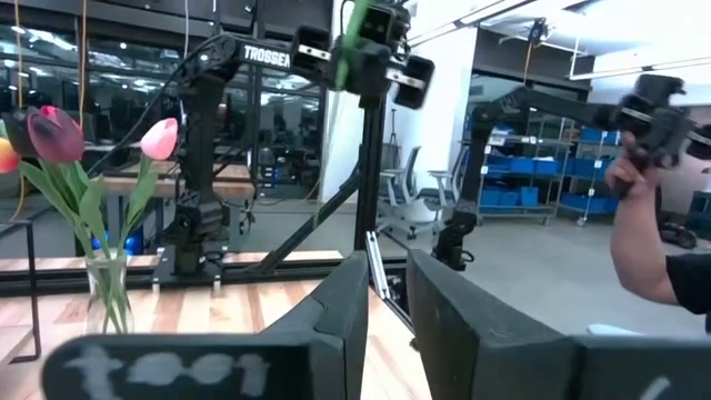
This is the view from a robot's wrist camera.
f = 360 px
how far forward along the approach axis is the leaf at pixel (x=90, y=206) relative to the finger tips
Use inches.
10.3

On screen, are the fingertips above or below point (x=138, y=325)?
Above.

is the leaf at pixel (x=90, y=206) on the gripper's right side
No.

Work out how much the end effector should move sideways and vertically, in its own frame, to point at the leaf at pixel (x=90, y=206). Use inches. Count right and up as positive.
(-11.8, -3.1)

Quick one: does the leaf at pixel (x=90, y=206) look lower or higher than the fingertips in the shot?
Higher.

